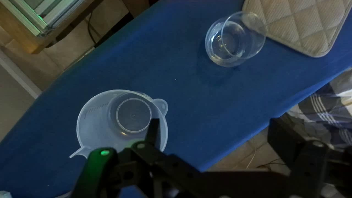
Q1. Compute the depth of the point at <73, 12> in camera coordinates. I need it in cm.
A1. 44.7 cm

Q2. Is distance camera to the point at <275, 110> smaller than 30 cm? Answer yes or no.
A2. no

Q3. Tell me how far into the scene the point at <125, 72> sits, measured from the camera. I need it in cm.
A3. 39.6 cm

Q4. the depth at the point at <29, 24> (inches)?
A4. 16.3 in

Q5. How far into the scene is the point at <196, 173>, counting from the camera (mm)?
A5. 87 mm

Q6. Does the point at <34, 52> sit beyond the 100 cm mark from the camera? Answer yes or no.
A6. no

